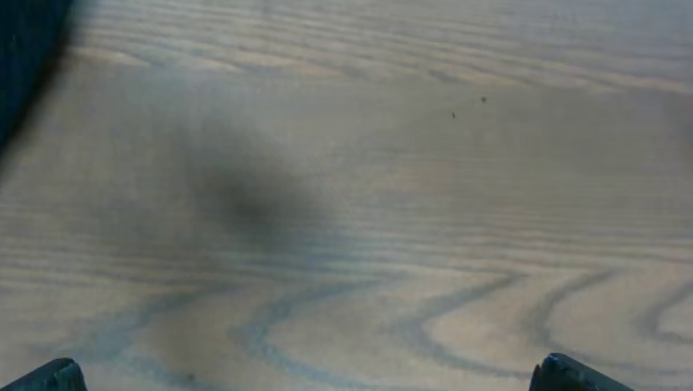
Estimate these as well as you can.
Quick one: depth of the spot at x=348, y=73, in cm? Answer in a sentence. The distance from the camera to the spot at x=348, y=73 is 41.9 centimetres.
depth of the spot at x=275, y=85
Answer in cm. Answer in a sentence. The spot at x=275, y=85 has a depth from the camera of 39.5 centimetres.
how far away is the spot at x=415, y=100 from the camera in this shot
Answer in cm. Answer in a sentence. Measured from the camera, the spot at x=415, y=100 is 42.3 centimetres away.
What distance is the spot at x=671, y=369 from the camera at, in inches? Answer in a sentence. From the lens, the spot at x=671, y=369 is about 14.5 inches away.
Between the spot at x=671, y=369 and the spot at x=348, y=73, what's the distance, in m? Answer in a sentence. Measured in 3D, the distance from the spot at x=671, y=369 to the spot at x=348, y=73 is 0.343 metres.
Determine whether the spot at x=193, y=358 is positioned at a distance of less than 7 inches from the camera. no
